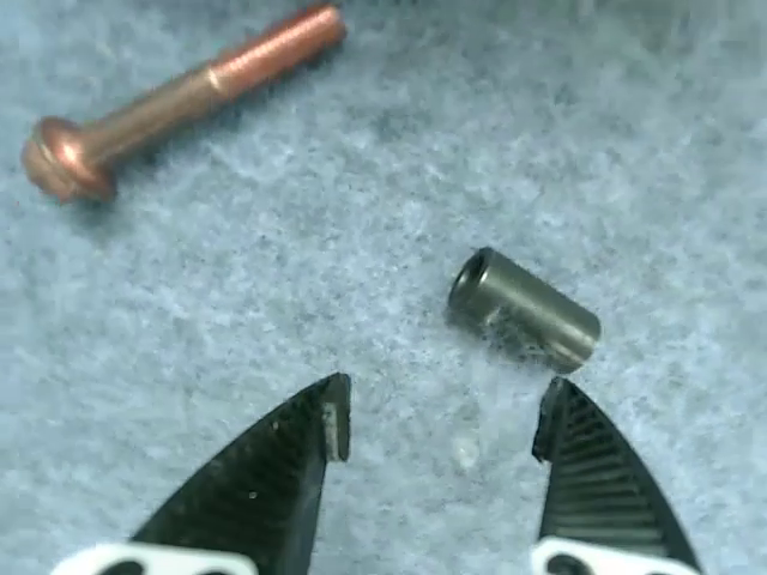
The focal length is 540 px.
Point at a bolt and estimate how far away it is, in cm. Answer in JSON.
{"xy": [181, 103], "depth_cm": 11.5}
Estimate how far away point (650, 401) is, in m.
0.151
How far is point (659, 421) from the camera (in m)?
0.153
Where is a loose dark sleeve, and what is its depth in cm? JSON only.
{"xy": [524, 313], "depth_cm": 13.0}
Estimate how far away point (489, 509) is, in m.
0.167
